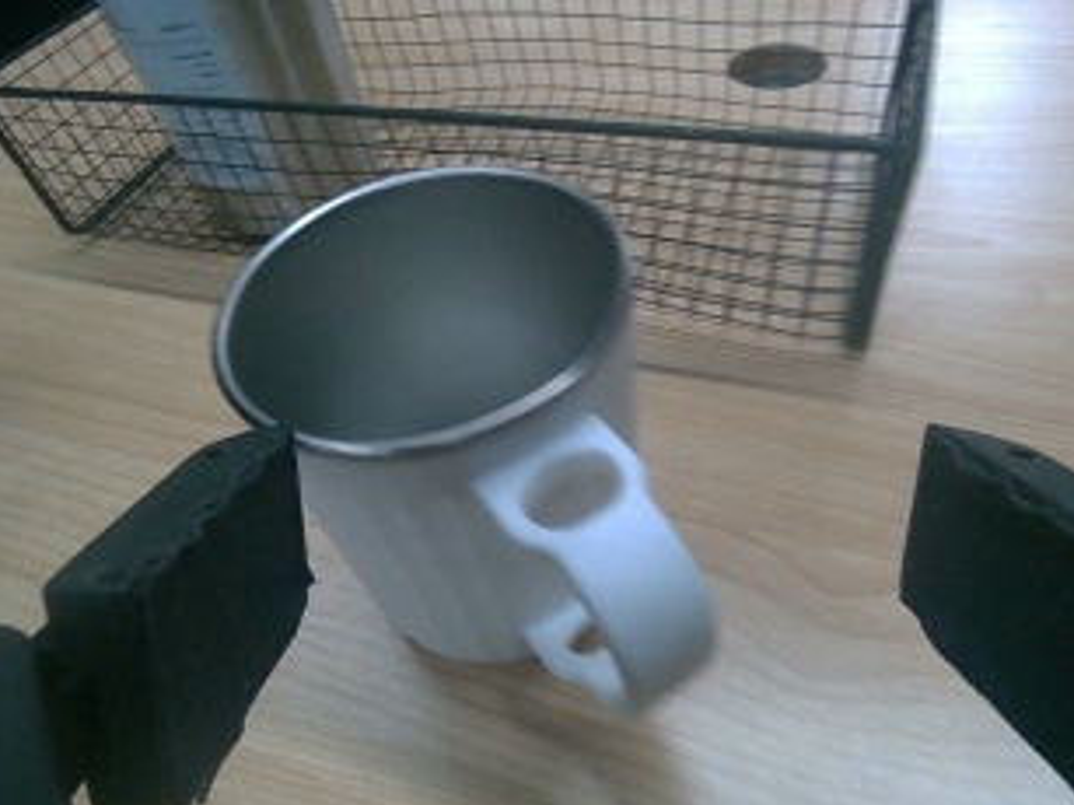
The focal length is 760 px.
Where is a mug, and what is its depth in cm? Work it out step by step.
Location: (442, 351)
Edges: (389, 176), (506, 659)
Size in pixels = sqrt((506 - 389)^2 + (659 - 176)^2) = 497 px
True size ≈ 12.4 cm
Depth = focal length * true size / size in pixels = 760 * 12.4 / 497 = 19.0 cm
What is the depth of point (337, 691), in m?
0.21
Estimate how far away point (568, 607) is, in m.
0.18
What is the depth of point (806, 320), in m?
0.27
